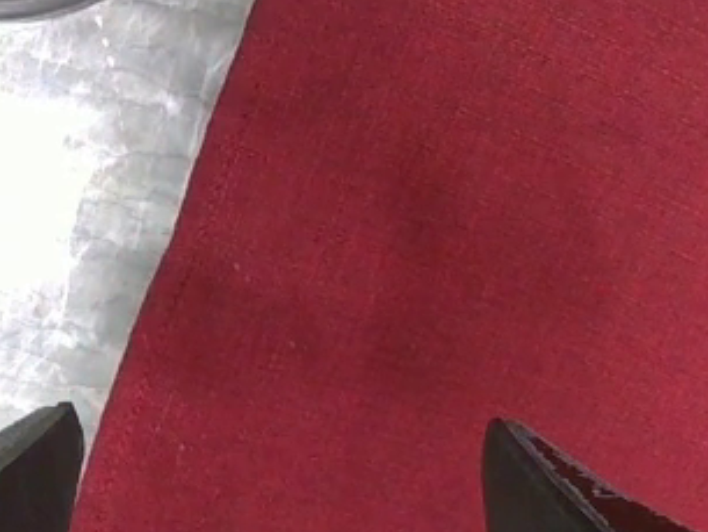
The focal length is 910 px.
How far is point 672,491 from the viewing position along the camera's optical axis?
0.797 feet

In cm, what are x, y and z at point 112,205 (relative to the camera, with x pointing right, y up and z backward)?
(-5.4, 1.3, -20.2)

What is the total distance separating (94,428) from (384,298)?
0.078 m

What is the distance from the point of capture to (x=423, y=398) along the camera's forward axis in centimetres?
22.6

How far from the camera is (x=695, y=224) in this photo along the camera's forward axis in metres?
0.220

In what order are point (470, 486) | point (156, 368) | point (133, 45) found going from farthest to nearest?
point (470, 486), point (156, 368), point (133, 45)

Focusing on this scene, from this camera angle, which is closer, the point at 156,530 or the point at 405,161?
the point at 405,161

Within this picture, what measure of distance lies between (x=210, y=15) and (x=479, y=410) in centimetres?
11.4

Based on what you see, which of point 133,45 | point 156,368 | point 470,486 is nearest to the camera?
point 133,45

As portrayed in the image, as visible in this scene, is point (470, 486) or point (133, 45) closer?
point (133, 45)

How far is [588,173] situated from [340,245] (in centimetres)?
5.9

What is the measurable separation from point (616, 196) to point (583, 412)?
5.6 centimetres

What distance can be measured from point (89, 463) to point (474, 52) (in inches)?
5.21

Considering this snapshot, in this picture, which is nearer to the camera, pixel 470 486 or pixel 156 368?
pixel 156 368

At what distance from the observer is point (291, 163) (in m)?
0.203

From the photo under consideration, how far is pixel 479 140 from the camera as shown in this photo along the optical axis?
0.207 metres

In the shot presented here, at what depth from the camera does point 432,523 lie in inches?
9.37

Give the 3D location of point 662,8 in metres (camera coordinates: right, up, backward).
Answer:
(0.067, 0.056, -0.203)

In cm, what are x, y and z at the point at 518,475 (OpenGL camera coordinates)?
(2.2, -2.8, -12.1)

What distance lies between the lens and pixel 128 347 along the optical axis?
21.2 cm

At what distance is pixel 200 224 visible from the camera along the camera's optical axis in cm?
20.5

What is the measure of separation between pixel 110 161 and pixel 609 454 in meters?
0.144

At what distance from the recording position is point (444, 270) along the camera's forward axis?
0.216 m
